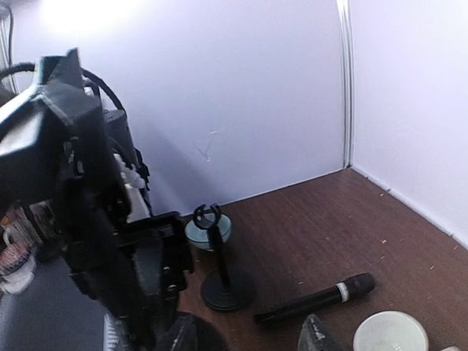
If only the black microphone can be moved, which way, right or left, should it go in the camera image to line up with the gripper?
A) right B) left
B
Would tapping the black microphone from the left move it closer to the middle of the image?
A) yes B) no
B
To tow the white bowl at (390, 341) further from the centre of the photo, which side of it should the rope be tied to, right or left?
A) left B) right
B
